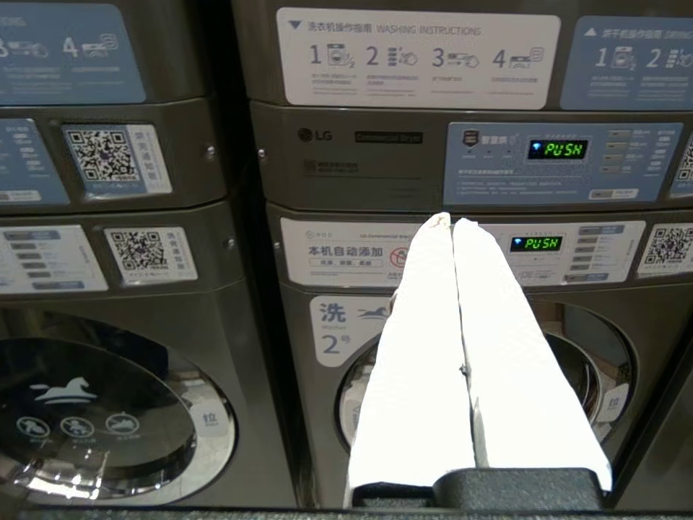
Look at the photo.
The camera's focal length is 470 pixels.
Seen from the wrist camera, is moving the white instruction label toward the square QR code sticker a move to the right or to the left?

left

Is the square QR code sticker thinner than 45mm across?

no

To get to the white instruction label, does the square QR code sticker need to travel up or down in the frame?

up

